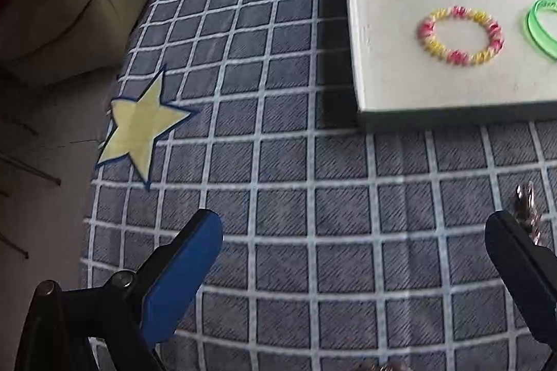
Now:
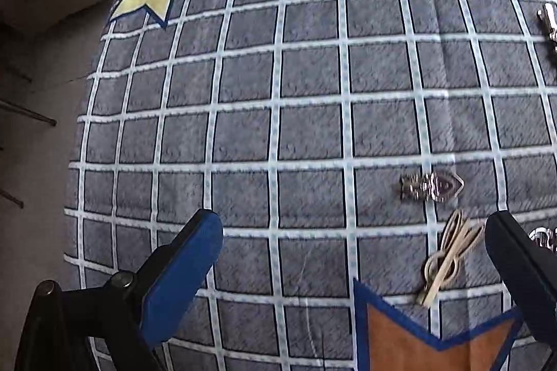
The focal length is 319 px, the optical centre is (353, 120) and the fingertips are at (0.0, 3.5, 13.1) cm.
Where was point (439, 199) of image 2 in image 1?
out of view
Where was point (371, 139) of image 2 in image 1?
[335, 335]
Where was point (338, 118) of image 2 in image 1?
[306, 314]
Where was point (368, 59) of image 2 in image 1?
[335, 259]
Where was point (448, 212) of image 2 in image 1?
out of view
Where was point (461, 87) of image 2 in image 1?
[422, 287]
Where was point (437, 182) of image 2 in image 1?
out of view
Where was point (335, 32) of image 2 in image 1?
[304, 228]
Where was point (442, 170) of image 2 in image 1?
[397, 361]
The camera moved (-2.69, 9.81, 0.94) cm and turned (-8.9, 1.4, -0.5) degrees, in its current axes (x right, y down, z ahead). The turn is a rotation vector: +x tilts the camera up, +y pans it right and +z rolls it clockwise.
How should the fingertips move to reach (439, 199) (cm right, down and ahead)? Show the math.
In image 1: out of view, so can't triangulate
Estimated depth: about 16.4 cm
Right of the camera: about 4.7 cm
Down from the camera: about 4.2 cm
From the fingertips = (right, down, depth) - fingertips = (4.7, 4.2, 16.4) - (0.0, 3.5, 13.1) = (4.7, 0.7, 3.3) cm
Is that point where the fingertips would close? no
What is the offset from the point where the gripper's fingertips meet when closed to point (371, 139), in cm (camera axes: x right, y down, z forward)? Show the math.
In image 1: (335, 335)
Lens distortion: too large to triangulate
Estimated depth: about 17.9 cm
Right of the camera = (x - centre x) * depth / focal length = (371 - 353) * 17.9 / 319 = 1.0 cm
Down from the camera = (y - centre y) * depth / focal length = (139 - 120) * 17.9 / 319 = 1.1 cm
From the fingertips = (right, down, depth) - fingertips = (1.0, 1.1, 17.9) - (0.0, 3.5, 13.1) = (1.0, -2.4, 4.8) cm
Is that point where the fingertips would close? no
